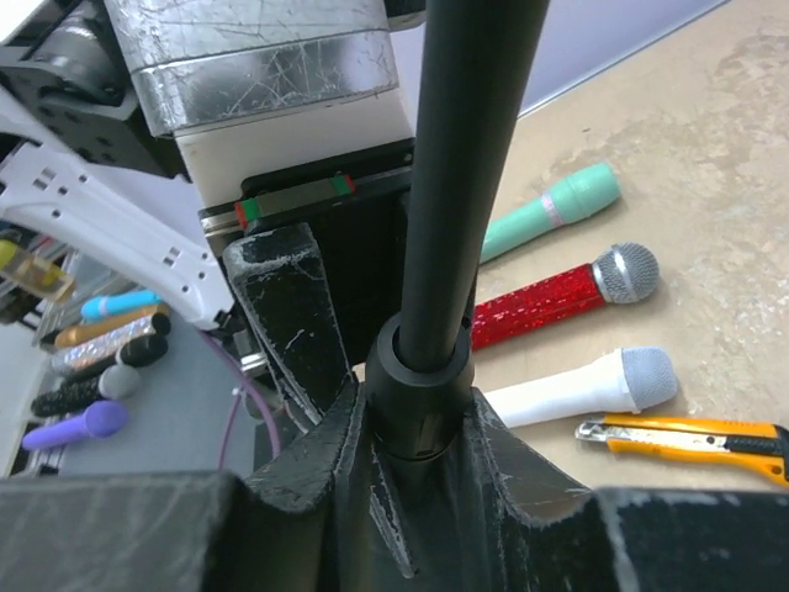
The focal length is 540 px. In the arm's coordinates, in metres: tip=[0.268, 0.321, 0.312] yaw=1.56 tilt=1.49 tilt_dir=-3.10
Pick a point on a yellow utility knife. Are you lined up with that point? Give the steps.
Yellow utility knife: at (758, 447)
Where the gripper would land if lowered straight down: (633, 583)
Offset right in the picture ≈ 0.098 m
Offset up in the picture ≈ 0.067 m
Picture right, in the arm's axes = (cos(yaw), sin(yaw)) = (cos(1.56), sin(1.56)) = (0.011, 1.000)
Picture up, in the arm's axes = (-sin(yaw), cos(yaw)) = (-1.000, 0.011)
Move = offset right × picture right + offset up × picture up = 0.098 × (0.011, 1.000) + 0.067 × (-1.000, 0.011) = (-0.066, 0.099) m
Goal = tip + move = (0.268, 0.321) + (-0.066, 0.099) = (0.202, 0.420) m
Distance to move = √((-0.066)² + 0.099²) = 0.119 m
Lined up (within 0.02 m)? 0.119 ≥ 0.02, so no
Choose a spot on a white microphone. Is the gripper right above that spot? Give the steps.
White microphone: at (620, 385)
Where the gripper would land if lowered straight down: (633, 583)
Offset right in the picture ≈ 0.027 m, ignoring height (the point only appears left of the landing spot because of the viewpoint)
Offset up in the picture ≈ 0.119 m
Picture right, in the arm's axes = (cos(yaw), sin(yaw)) = (cos(1.56), sin(1.56)) = (0.011, 1.000)
Picture up, in the arm's axes = (-sin(yaw), cos(yaw)) = (-1.000, 0.011)
Move = offset right × picture right + offset up × picture up = 0.027 × (0.011, 1.000) + 0.119 × (-1.000, 0.011) = (-0.119, 0.028) m
Goal = tip + move = (0.268, 0.321) + (-0.119, 0.028) = (0.149, 0.349) m
Distance to move = √((-0.119)² + 0.028²) = 0.122 m
Lined up (within 0.02 m)? 0.122 ≥ 0.02, so no
